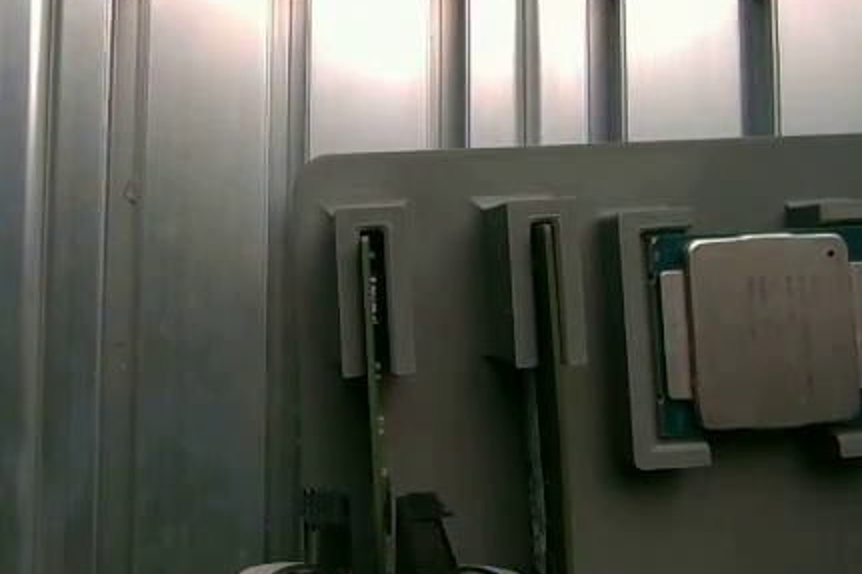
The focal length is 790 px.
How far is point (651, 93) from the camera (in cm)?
19.8
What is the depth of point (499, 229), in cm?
17.6
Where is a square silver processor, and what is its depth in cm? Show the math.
Position in the image: (769, 297)
Edges: (767, 234), (779, 427)
Apparent size = √((779 − 767)² + (427 − 234)²) = 193 px
Real size ≈ 4.3 cm
Distance from the camera = focal length × real size ÷ apparent size = 790 × 4.3 ÷ 193 = 17.6 cm
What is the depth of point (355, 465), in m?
0.184
